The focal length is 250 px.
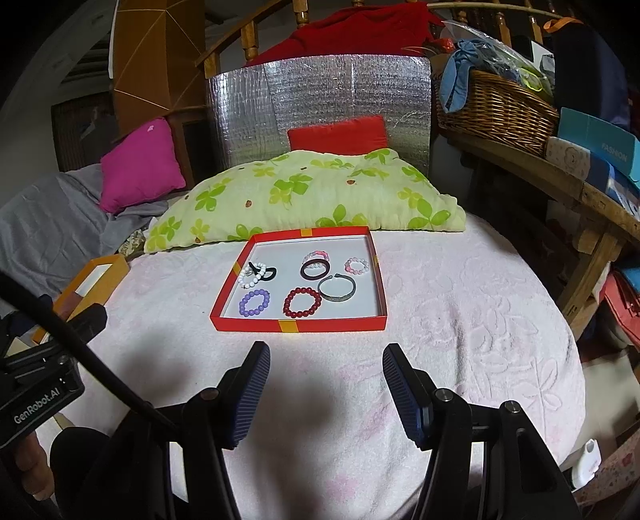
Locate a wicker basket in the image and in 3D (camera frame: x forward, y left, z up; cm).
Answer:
[496,112], at (44.1, -49.1, 48.2)

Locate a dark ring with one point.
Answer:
(316, 268)

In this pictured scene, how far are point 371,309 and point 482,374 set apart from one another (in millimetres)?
198

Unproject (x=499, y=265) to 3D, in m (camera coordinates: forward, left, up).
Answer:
(0.450, -0.392, 0.037)

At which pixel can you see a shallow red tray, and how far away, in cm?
[299, 325], 34.1 cm

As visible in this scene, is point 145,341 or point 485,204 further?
point 485,204

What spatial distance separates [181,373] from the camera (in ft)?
1.00

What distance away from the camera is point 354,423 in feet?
0.80

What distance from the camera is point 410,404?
0.252 ft

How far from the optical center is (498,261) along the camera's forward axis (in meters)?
0.46

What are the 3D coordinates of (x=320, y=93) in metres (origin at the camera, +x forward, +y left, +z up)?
(0.824, 0.016, 0.805)

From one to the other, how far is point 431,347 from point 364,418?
0.459ft

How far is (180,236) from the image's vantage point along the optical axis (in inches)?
23.13

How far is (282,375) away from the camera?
0.30 metres

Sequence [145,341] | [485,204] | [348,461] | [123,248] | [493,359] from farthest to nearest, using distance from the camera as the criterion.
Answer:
1. [485,204]
2. [123,248]
3. [145,341]
4. [493,359]
5. [348,461]

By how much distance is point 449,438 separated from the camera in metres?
0.05

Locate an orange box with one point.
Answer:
[92,280]

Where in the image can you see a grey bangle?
[337, 288]

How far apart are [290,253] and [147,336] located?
0.34 m

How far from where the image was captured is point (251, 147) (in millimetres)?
1013

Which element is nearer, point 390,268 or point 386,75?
point 390,268

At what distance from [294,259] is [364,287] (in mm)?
162
